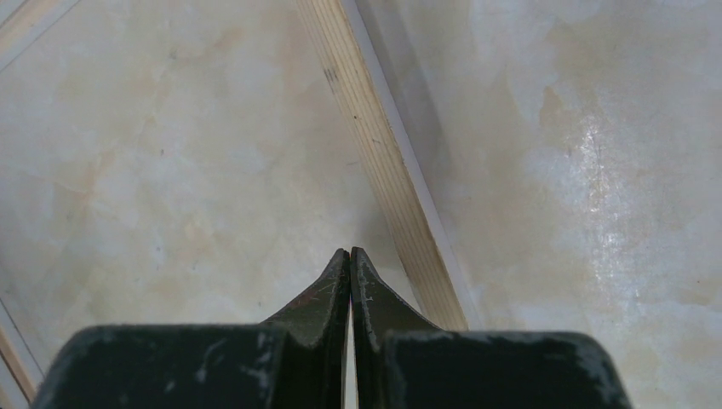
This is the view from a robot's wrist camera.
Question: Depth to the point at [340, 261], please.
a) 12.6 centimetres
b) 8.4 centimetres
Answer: a) 12.6 centimetres

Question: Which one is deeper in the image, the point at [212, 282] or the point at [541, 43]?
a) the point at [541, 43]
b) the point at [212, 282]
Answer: b) the point at [212, 282]

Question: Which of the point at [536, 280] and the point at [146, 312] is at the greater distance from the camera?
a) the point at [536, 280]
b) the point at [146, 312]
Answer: b) the point at [146, 312]

